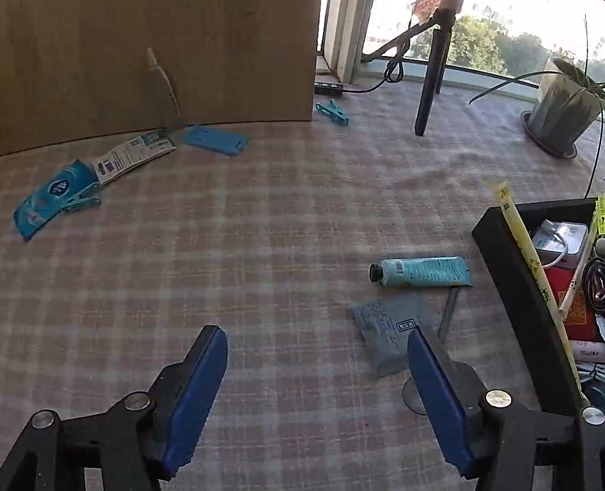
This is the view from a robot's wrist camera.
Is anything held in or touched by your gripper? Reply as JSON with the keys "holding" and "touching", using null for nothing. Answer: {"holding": null, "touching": null}
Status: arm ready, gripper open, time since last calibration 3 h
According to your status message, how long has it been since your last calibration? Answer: 3 hours
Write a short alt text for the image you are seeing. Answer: Open robot gripper above a cloth-covered table scattered with small household items.
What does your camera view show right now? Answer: I see a table with a plaid cloth holding a light-blue tube, small packets, blue clips and a black box of odds and ends, with a potted plant by a window.
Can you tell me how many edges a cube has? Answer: 12 edges
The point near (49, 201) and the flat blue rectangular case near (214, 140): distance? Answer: 22.9 cm.
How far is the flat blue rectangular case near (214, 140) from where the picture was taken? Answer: 41.7 cm.
